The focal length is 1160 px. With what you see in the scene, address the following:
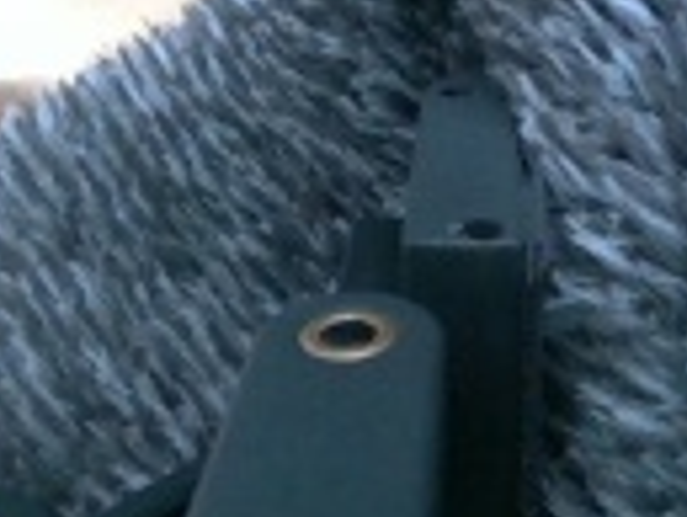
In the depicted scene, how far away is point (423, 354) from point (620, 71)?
33 millimetres

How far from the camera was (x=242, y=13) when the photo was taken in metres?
0.126

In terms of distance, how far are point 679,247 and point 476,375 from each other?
0.77 inches

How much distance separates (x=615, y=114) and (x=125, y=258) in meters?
0.057

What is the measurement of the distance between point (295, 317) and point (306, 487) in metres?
0.018

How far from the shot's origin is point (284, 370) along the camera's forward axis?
7.4cm

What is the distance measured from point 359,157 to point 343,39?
0.012m

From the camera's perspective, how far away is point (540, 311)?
0.087 m

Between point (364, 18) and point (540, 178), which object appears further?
point (364, 18)

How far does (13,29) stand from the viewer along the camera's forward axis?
0.330 m

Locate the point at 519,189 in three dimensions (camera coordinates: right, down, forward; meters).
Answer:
(0.014, -0.005, 0.089)

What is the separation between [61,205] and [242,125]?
20mm

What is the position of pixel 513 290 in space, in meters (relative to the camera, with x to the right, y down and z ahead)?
(0.012, 0.002, 0.081)

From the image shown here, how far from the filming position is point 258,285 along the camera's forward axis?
12.6cm

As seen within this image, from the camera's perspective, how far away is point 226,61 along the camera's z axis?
12.5 centimetres

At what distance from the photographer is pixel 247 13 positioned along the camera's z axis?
12.5cm

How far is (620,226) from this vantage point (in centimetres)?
8.9

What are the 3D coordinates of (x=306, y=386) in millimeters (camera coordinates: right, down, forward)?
(-2, 8, 73)

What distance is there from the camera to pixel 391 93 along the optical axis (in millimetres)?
122
